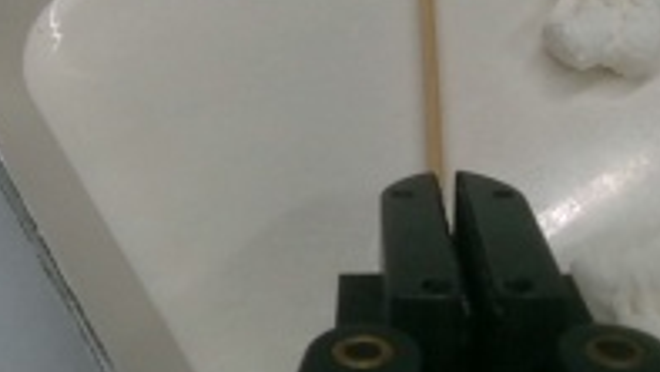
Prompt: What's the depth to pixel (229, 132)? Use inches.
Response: 5.1

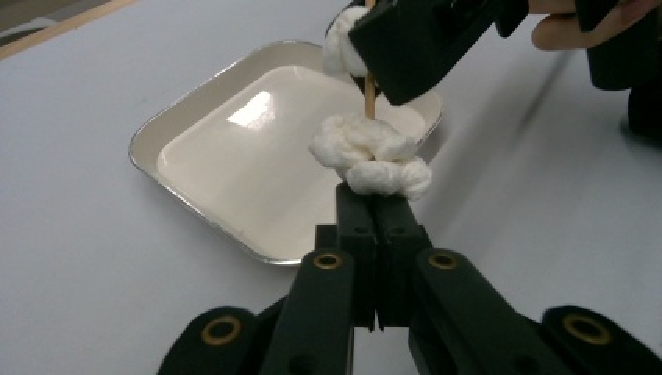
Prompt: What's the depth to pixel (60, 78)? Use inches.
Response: 11.3

